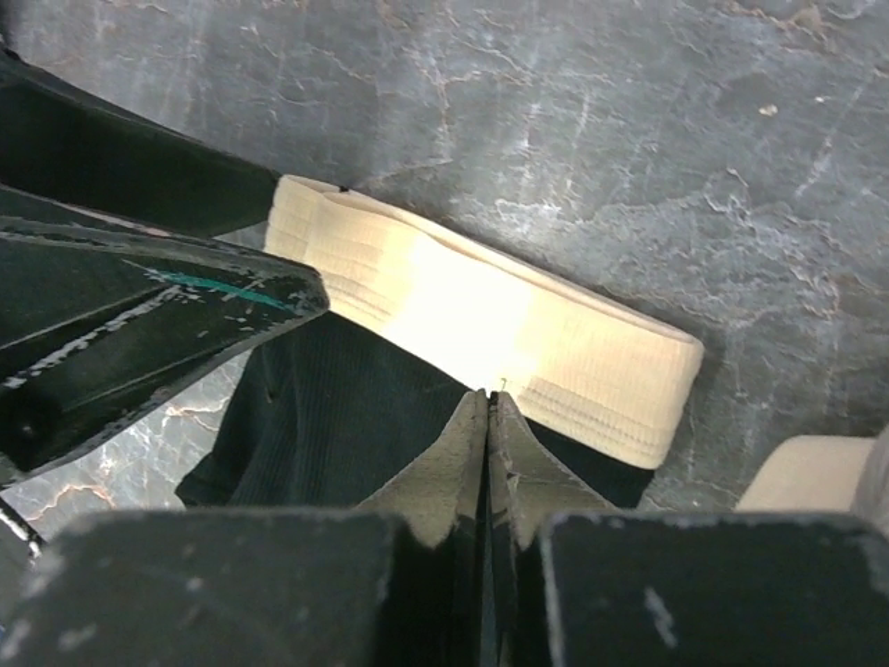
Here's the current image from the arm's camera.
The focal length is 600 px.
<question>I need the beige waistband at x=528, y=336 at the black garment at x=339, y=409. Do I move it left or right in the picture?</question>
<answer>left</answer>
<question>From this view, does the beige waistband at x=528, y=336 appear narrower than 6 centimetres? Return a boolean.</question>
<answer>true</answer>
